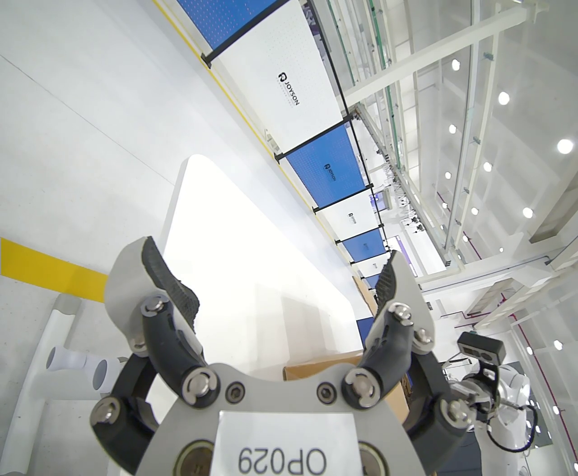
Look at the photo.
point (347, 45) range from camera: 436.5 centimeters
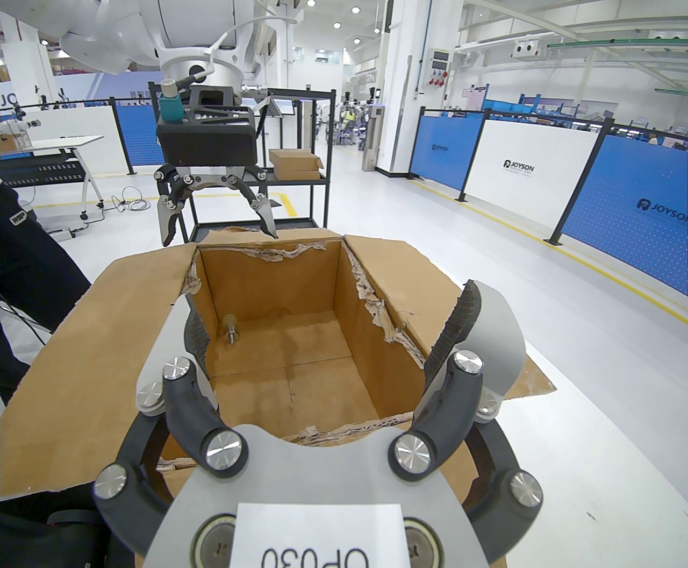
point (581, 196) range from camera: 216.5 centimeters
